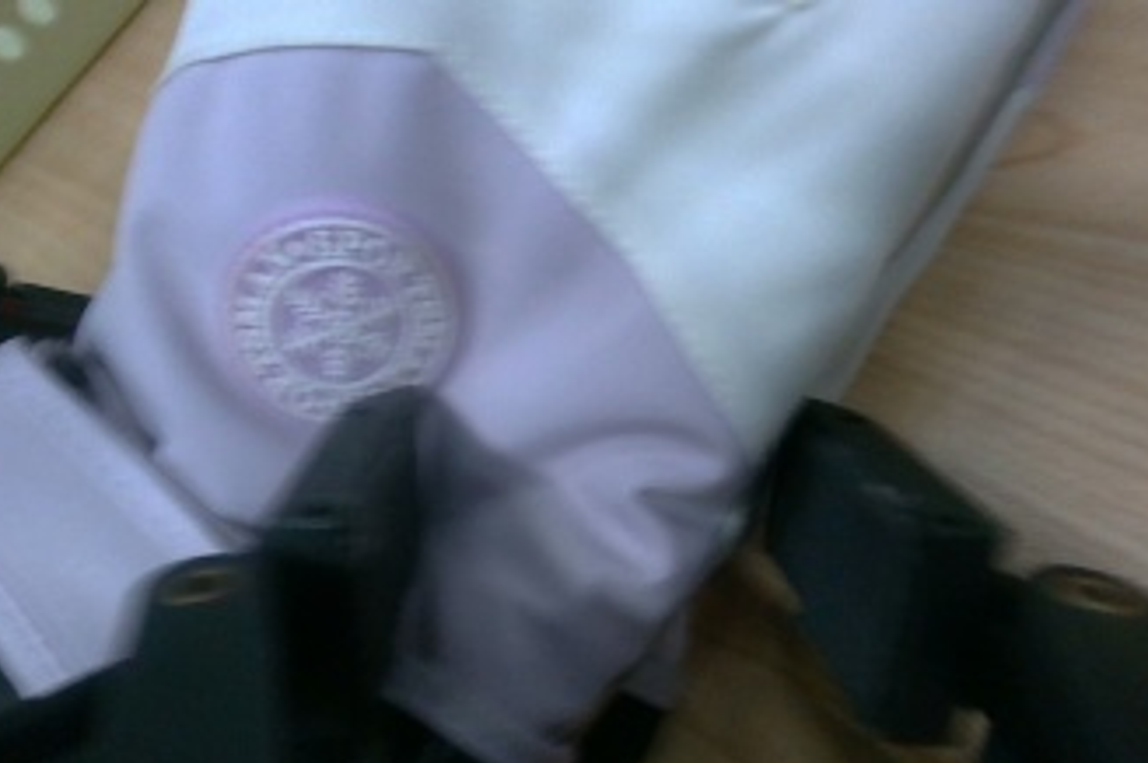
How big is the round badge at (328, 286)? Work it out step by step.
Real span ~ 2.2 cm
Endpoints: (304, 222), (368, 392)
Apparent span = sqrt((368 - 304)**2 + (392 - 222)**2) = 182 px
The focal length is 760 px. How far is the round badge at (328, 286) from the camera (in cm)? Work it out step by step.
Depth = focal length * real span / apparent span = 760 * 2.2 / 182 = 9.2 cm
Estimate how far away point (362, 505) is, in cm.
6.9
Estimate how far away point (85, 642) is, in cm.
8.2
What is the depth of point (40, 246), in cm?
22.1
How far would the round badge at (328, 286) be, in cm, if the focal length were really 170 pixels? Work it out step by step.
Depth = focal length * real span / apparent span = 170 * 2.2 / 182 = 2.1 cm
